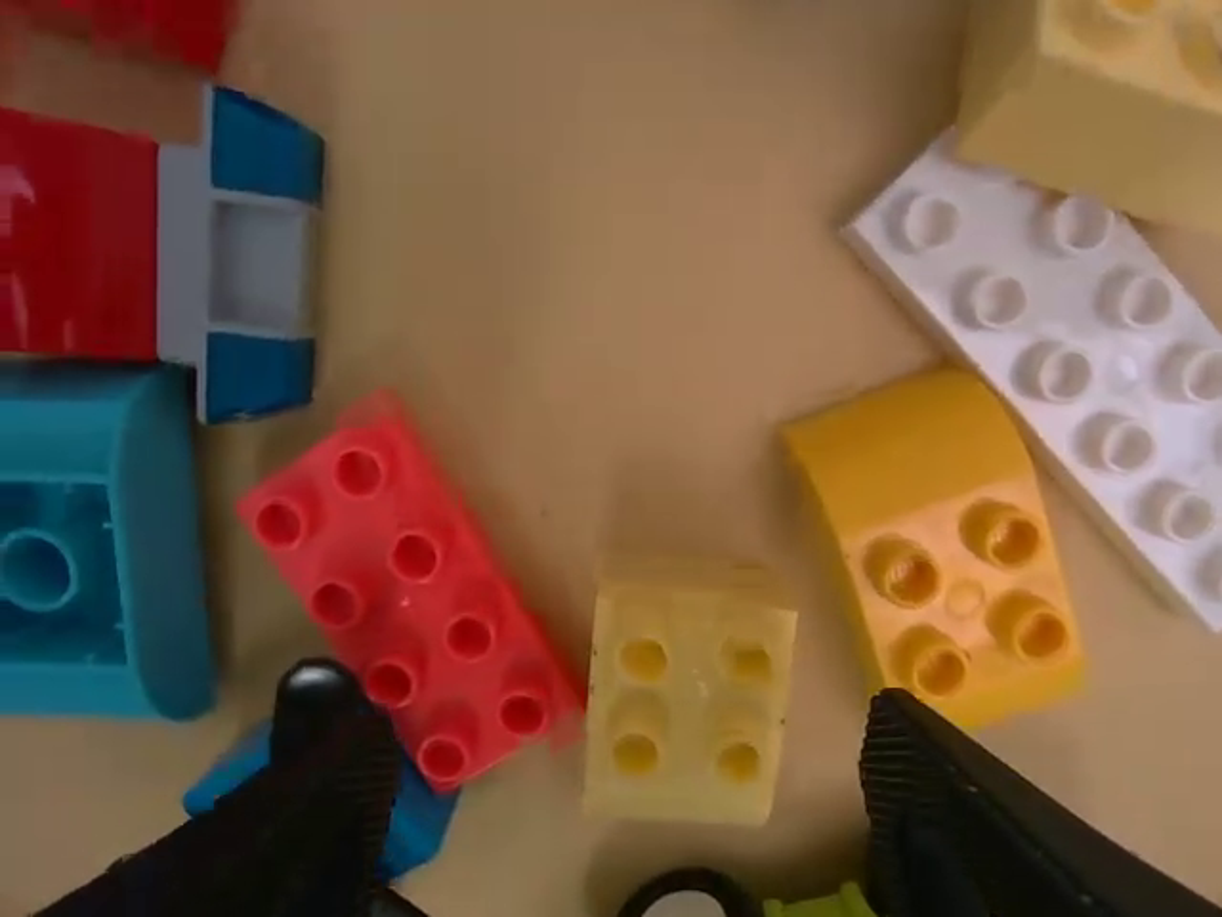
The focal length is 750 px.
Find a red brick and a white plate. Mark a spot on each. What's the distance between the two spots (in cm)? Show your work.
Red brick: pixel (411, 595), depth ≈ 12.8 cm
White plate: pixel (1060, 352), depth ≈ 12.0 cm
Gap across the image ≈ 11.5 cm
Depth gap = 12.8 − 12.0 = 0.8 cm
Total distance = √(gap across the image² + depth gap²) = √(11.5² + 0.8²) = 11.5 cm
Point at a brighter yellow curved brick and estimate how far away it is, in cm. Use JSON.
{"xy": [940, 545], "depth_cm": 11.8}
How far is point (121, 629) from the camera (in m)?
0.12
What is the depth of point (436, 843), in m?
0.13
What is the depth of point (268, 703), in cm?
14.5
